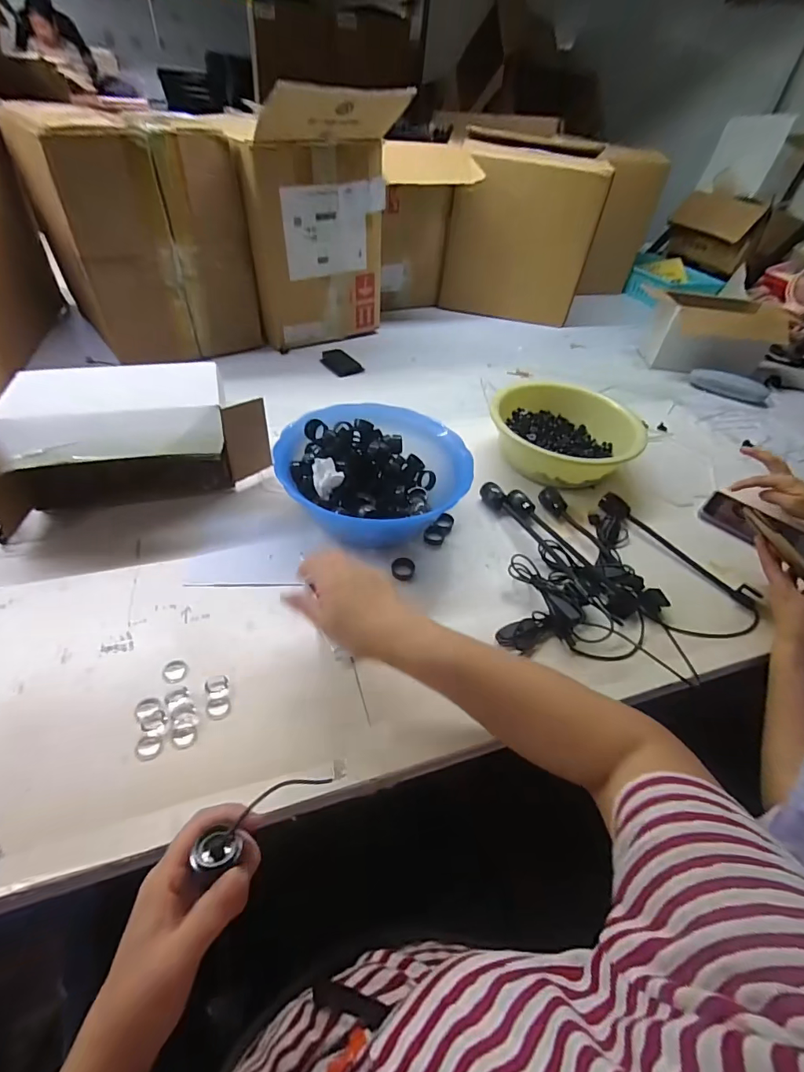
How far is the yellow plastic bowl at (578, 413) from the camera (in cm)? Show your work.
Endpoints: (489, 408), (646, 445)
Actual size ≈ 26.2 cm
Size in pixels = √((646 - 489)² + (445 - 408)²) = 161 px
Focal length ≈ 450 px
Depth = focal length · actual size / size in pixels = 450 · 26.2 / 161 = 73.2 cm
